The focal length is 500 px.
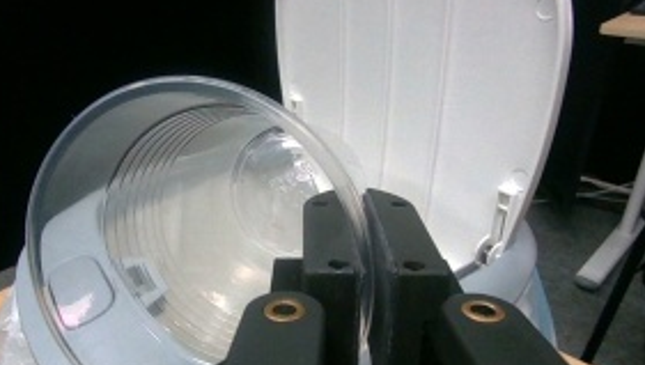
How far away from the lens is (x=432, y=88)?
0.703ft

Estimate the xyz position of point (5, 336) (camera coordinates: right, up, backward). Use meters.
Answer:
(-0.143, -0.069, -0.216)

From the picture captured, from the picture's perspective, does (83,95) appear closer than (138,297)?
No

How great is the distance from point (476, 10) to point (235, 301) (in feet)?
0.45

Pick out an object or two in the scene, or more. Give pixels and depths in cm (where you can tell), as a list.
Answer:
- open lid [428, 74]: 21.5 cm
- clear plastic cup [187, 221]

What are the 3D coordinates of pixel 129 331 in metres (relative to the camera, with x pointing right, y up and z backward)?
(-0.064, -0.050, -0.162)

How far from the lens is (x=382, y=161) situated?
0.827ft

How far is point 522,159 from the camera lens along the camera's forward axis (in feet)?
0.60

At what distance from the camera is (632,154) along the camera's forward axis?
187.0 cm

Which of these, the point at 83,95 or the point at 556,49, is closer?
the point at 556,49

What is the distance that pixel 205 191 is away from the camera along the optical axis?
0.570 ft

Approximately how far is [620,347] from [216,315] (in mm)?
1424

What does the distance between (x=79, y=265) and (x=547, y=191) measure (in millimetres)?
1950

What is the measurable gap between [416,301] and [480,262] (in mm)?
133

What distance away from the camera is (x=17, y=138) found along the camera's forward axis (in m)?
1.28

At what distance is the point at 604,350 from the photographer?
1.28 meters

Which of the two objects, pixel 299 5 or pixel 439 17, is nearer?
pixel 439 17

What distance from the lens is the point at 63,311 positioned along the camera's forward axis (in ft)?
0.53
